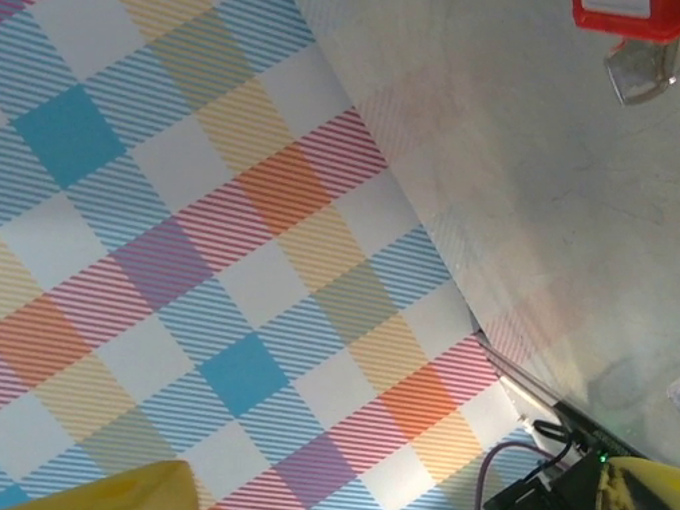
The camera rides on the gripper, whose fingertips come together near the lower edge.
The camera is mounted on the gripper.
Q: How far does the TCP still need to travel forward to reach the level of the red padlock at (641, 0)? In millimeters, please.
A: Approx. 96 millimeters
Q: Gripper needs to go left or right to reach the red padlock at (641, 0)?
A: Right
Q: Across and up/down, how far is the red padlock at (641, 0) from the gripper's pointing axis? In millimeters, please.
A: Right 68 millimeters; up 80 millimeters
